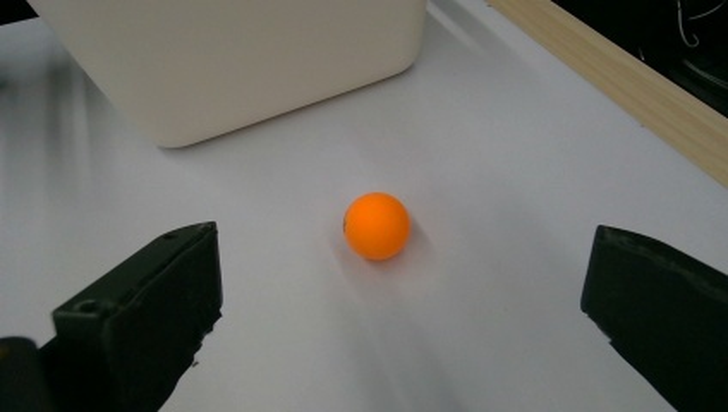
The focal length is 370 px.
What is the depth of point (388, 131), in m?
0.294
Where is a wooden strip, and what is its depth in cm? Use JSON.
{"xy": [680, 119], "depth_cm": 30.2}
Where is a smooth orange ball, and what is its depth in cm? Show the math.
Pixel: (378, 217)
Edges: (376, 193), (376, 260)
Apparent span = 260 - 193 = 67 px
Real span: about 3.9 cm
Distance from the camera = focal length * real span / apparent span = 370 * 3.9 / 67 = 21.5 cm
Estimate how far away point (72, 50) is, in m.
0.210
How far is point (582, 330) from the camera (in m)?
0.203
